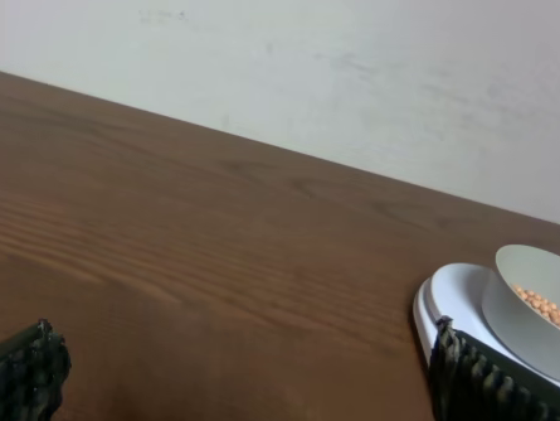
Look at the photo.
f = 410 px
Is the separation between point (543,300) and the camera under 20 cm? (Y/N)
N

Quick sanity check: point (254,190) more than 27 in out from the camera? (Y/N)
N

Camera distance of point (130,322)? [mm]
The depth is 280 mm.

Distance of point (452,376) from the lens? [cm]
Its depth is about 9.4 cm.

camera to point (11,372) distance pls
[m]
About 0.077 m from the camera.

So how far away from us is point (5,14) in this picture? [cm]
Its depth is about 52.5 cm.

